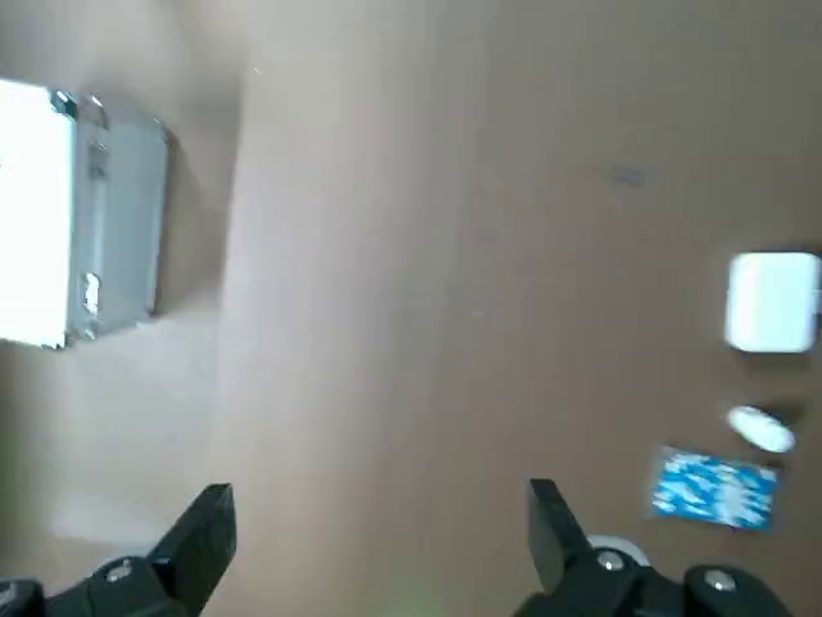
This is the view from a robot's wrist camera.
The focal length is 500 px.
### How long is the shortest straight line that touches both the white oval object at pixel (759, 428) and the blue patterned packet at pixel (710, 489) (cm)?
2.2 cm

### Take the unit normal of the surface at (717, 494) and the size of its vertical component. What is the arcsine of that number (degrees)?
87°

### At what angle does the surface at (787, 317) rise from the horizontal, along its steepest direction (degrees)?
3°

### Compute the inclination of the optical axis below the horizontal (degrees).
79°

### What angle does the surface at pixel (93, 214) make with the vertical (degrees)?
1°

